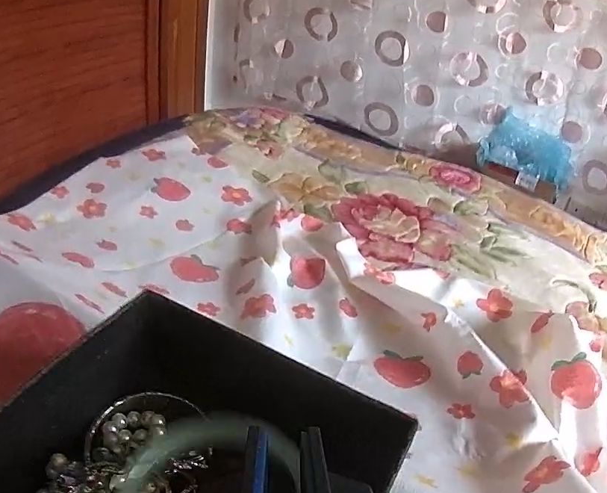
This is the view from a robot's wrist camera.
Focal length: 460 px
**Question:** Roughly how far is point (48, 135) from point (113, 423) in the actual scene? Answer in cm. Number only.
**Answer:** 94.1

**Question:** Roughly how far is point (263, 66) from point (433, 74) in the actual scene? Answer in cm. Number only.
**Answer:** 77.3

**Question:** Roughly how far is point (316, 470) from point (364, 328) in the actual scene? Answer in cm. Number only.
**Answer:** 57.7

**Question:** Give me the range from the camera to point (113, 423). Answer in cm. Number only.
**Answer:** 17.8

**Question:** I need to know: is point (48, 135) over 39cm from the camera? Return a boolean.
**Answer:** True

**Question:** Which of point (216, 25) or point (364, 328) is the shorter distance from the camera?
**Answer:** point (364, 328)

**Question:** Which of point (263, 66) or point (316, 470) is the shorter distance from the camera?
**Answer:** point (316, 470)

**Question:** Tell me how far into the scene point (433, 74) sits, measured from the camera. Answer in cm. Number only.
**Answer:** 173.1

